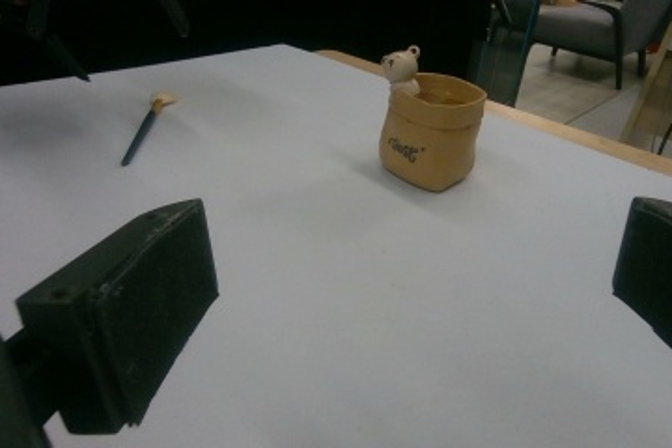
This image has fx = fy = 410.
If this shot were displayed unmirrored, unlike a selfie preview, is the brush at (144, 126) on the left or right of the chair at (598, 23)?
left
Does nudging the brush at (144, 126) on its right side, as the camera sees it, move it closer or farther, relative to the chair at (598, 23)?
farther
